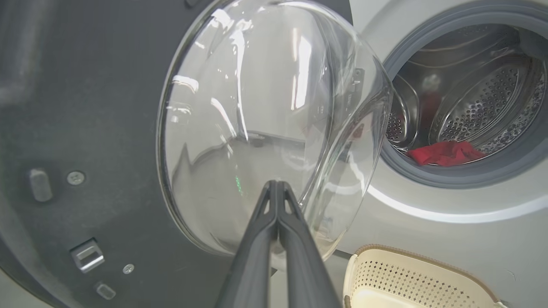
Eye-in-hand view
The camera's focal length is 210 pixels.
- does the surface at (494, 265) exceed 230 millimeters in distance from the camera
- Yes.
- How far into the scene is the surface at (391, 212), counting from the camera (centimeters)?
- It's about 46.9 centimeters away.
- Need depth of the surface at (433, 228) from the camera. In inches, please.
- Depth: 17.3 inches.
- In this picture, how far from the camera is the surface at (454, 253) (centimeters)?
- The surface at (454, 253) sits about 44.1 centimeters away.
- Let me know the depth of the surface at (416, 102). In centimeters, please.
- I'd say 65.7 centimeters.
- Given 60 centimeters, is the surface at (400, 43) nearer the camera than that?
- Yes.
